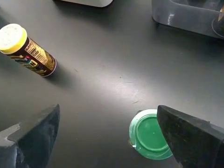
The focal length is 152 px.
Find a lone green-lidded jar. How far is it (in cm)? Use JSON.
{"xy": [151, 135], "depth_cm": 13.6}
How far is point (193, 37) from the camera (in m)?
0.264
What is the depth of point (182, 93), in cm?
24.1
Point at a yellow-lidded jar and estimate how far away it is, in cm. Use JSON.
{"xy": [23, 49], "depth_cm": 23.8}
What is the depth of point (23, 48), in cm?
23.7
